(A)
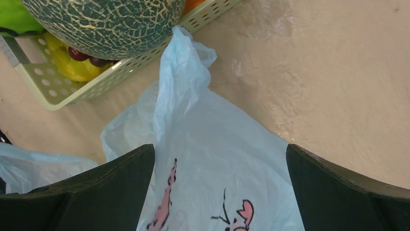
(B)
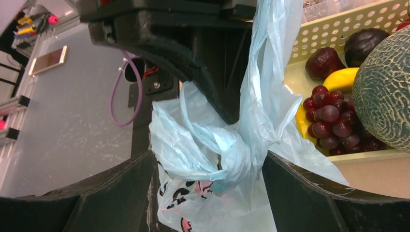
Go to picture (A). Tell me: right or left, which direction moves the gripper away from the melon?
right
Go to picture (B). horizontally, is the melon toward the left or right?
right
